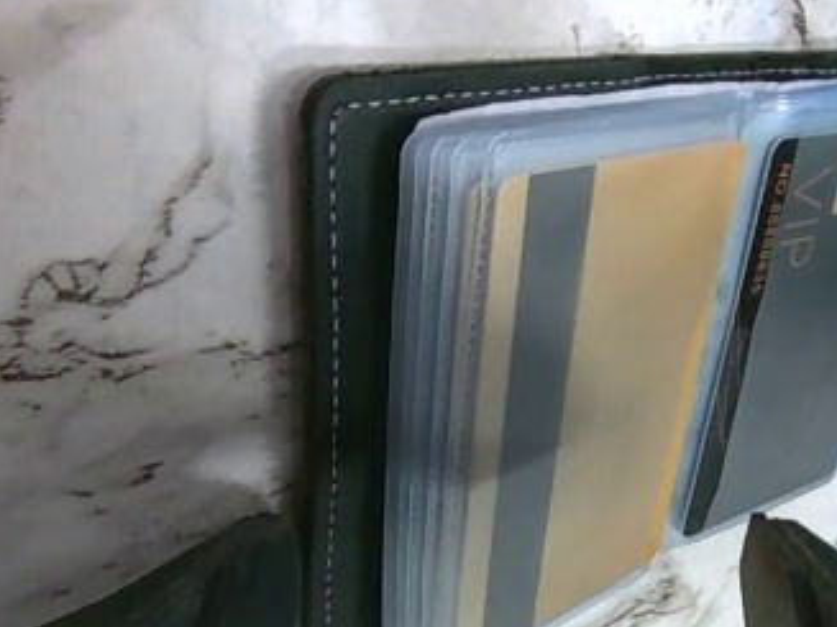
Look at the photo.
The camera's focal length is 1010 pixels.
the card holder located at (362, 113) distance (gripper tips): 6.4 cm
